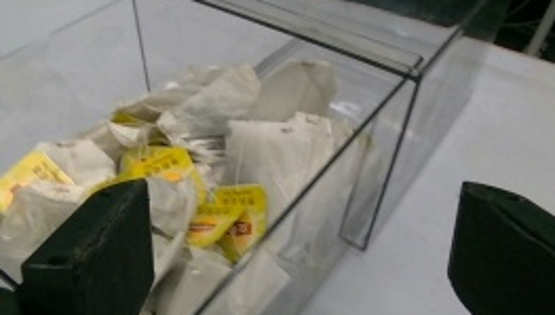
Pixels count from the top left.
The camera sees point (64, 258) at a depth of 6.6 cm.
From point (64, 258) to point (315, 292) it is 17.7 cm.
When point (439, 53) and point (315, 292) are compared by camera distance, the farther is point (315, 292).
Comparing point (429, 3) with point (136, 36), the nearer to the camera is point (136, 36).
